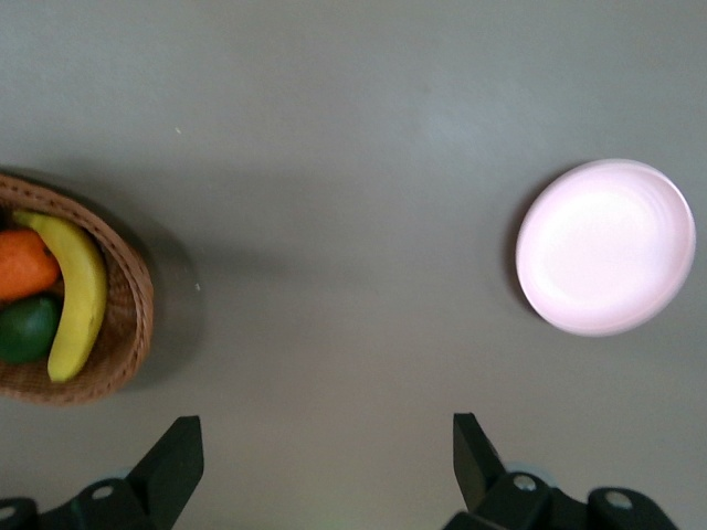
Input: Measure how far the plate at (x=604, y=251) sits above or below the gripper's centerline in the wrist view. [centimetres]
Output: Up: 3.9cm
Input: how far left-right is the plate relative to the hand
[centimetres]
Output: Right: 30.1cm
Input: Quick one: lateral offset from the jaws to the orange fruit (centimetres)?
Output: Left: 32.3cm
Input: Tell me how to nudge the arm so it's aiming right at the banana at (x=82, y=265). [centimetres]
Output: Left: 27.3cm; up: 2.8cm
Input: If I'm looking through this camera, how far away is the plate (centimetres)?
Output: About 49.0cm
